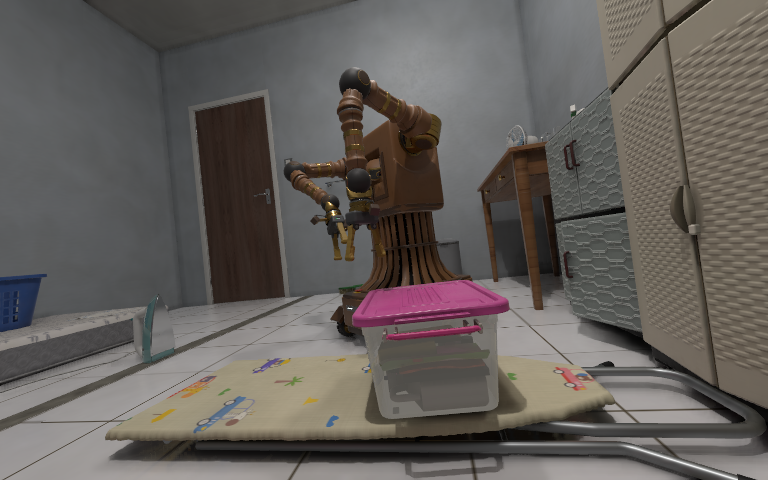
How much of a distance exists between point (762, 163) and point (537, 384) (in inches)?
19.23

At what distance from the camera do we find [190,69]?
3100mm

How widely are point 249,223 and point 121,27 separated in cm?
214.2

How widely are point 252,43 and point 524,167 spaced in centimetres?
300.5

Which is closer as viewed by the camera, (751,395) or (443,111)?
(751,395)

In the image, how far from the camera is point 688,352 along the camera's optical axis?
0.588 meters

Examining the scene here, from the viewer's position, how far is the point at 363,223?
82.5cm

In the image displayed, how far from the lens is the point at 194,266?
307.1 centimetres

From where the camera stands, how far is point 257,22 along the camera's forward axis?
292.4cm

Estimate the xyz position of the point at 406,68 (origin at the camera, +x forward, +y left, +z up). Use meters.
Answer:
(2.718, -0.204, 1.557)

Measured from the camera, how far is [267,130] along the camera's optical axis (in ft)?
9.688

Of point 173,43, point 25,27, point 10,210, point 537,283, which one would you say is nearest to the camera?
point 537,283

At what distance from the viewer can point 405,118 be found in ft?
3.282

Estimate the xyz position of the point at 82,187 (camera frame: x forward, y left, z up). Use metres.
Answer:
(2.324, 2.341, 0.408)

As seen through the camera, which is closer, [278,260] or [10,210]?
[10,210]

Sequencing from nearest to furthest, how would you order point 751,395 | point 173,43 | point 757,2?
1. point 757,2
2. point 751,395
3. point 173,43

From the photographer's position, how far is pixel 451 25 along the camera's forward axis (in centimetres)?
265.3

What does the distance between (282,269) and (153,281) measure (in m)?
1.188

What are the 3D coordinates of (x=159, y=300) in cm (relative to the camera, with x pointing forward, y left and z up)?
(131.0, 98.3, -26.5)

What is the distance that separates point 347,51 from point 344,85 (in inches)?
93.53

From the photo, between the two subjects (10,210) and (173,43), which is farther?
(173,43)

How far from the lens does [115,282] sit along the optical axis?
2478 millimetres

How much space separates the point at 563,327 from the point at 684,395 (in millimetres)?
500
